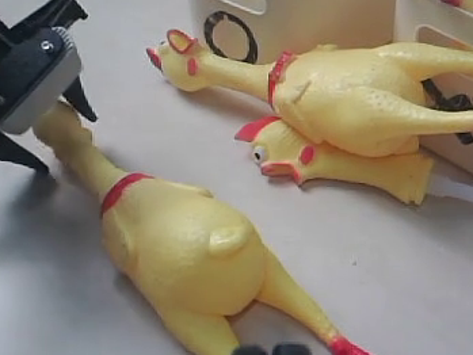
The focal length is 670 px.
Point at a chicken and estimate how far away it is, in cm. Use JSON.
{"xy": [198, 260], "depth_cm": 40.9}
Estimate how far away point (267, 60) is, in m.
0.590
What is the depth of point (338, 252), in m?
0.502
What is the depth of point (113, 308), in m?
0.470
